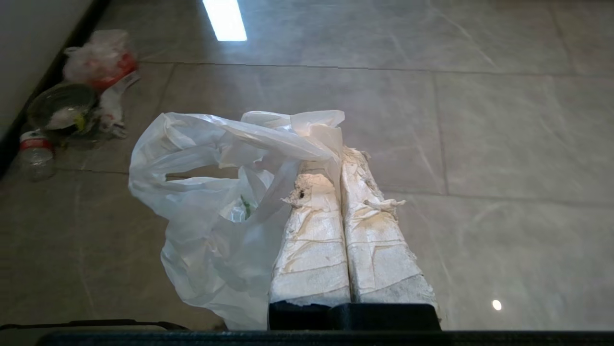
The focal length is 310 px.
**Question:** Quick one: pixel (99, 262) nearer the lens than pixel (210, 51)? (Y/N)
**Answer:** Y

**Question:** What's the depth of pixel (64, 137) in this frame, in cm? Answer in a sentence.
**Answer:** Pixel (64, 137) sits about 86.9 cm away.

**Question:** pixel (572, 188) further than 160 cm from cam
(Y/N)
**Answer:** N

